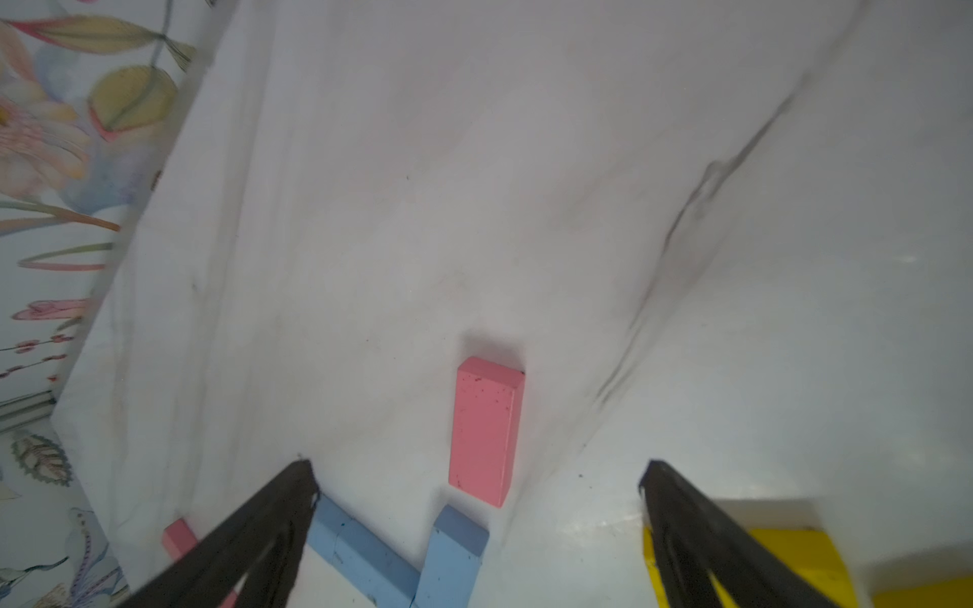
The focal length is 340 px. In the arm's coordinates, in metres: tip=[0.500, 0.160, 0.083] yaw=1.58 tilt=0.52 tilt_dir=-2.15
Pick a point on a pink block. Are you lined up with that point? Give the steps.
Pink block: at (488, 383)
Spot straight below the gripper: (542, 384)
Error right in the image ≈ -0.021 m
Error up in the image ≈ 0.002 m
Image right, in the arm's axes = (cos(yaw), sin(yaw)) = (cos(1.58), sin(1.58)) = (-0.009, 1.000)
Image up, in the arm's axes = (-sin(yaw), cos(yaw)) = (-1.000, -0.009)
Move = error right * image right + error up * image up = -0.021 * (-0.009, 1.000) + 0.002 * (-1.000, -0.009) = (-0.002, -0.021) m
New position = tip + move = (0.500, 0.160) + (-0.002, -0.021) = (0.498, 0.139) m
Length of the move = sqrt((-0.002)^2 + (-0.021)^2) = 0.021 m
Lined up (within 0.02 m)? 0.021 >= 0.02, so no
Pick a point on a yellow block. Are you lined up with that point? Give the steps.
Yellow block: at (802, 547)
Spot straight below the gripper: (542, 384)
Error right in the image ≈ 0.094 m
Error up in the image ≈ -0.035 m
Image right, in the arm's axes = (cos(yaw), sin(yaw)) = (cos(1.58), sin(1.58)) = (-0.009, 1.000)
Image up, in the arm's axes = (-sin(yaw), cos(yaw)) = (-1.000, -0.009)
Move = error right * image right + error up * image up = 0.094 * (-0.009, 1.000) + (-0.035) * (-1.000, -0.009) = (0.034, 0.094) m
New position = tip + move = (0.500, 0.160) + (0.034, 0.094) = (0.534, 0.254) m
Length of the move = sqrt(0.034^2 + 0.094^2) = 0.100 m
Lined up (within 0.02 m)? 0.100 >= 0.02, so no
